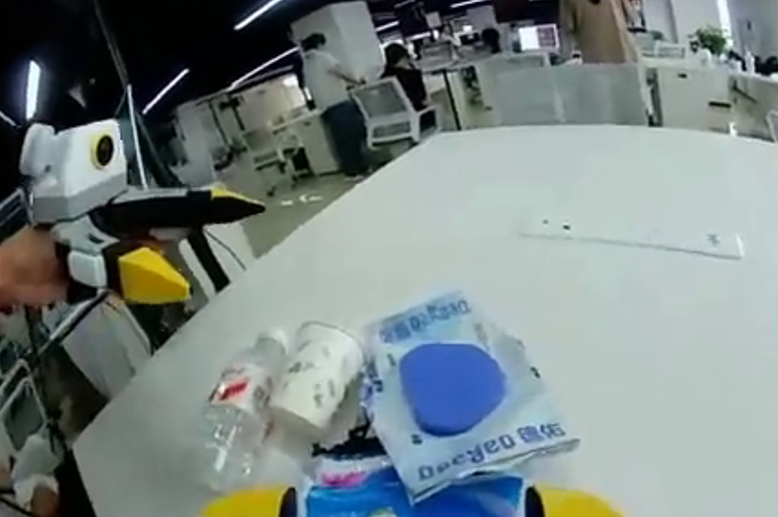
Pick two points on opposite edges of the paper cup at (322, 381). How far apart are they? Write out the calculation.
Actual span: about 5.1 cm
Opposite edges: (287, 366), (345, 391)
Span in the image = sqrt((345 - 287)^2 + (391 - 366)^2) = 63 px
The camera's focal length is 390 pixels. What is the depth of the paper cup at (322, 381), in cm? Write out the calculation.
Depth = focal length * actual span / span in the image = 390 * 5.1 / 63 = 31.6 cm
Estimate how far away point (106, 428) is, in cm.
40.6
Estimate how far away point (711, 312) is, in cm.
27.5
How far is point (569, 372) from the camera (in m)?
0.29
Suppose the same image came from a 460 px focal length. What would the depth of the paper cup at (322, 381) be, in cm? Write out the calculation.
Depth = focal length * actual span / span in the image = 460 * 5.1 / 63 = 37.2 cm
